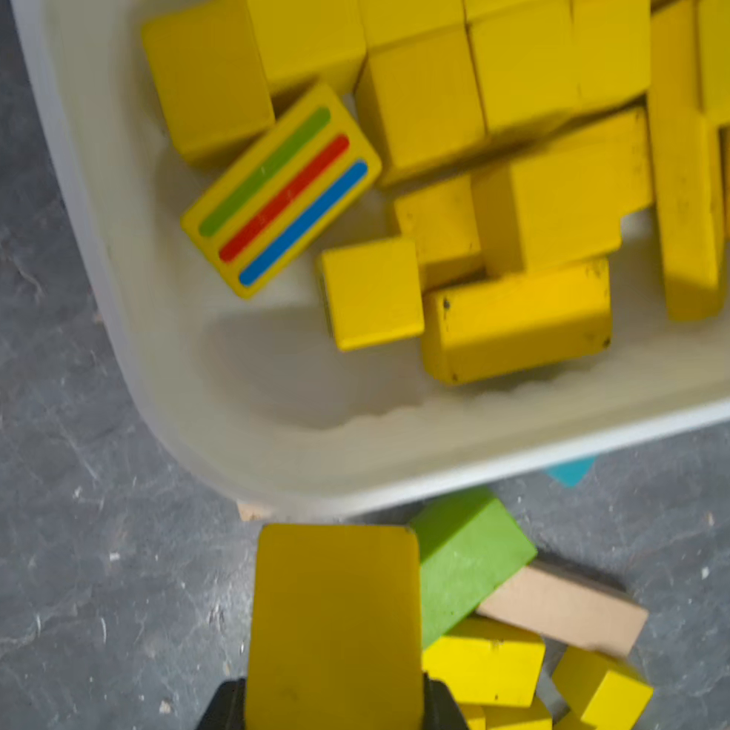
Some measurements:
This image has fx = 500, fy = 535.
Need the striped yellow block at [308, 168]'s length.
5.6 centimeters.
Please tell me the depth of the green bar at [313, 124] as seen from the camera.
14.2 centimeters.
